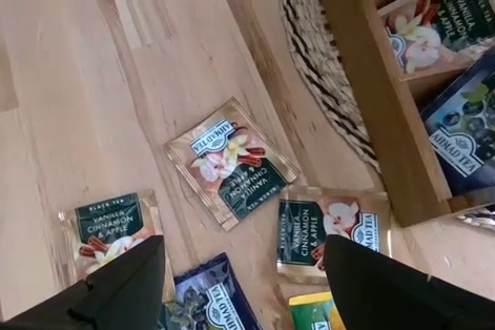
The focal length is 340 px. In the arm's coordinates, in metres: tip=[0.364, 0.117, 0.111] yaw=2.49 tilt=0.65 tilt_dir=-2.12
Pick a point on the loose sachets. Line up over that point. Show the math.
Loose sachets: at (228, 163)
Where the gripper would land: (250, 269)
Error right in the picture ≈ -0.014 m
Error up in the picture ≈ 0.072 m
Picture right, in the arm's axes = (cos(yaw), sin(yaw)) = (cos(2.49), sin(2.49)) = (-0.795, 0.606)
Picture up, in the arm's axes = (-sin(yaw), cos(yaw)) = (-0.606, -0.795)
Move = error right × picture right + error up × picture up = -0.014 × (-0.795, 0.606) + 0.072 × (-0.606, -0.795) = (-0.033, -0.066) m
New position = tip + move = (0.364, 0.117) + (-0.033, -0.066) = (0.331, 0.051) m
Distance to move = √((-0.033)² + (-0.066)²) = 0.074 m
Already lined up (within 0.02 m)? 0.074 ≥ 0.02, so no
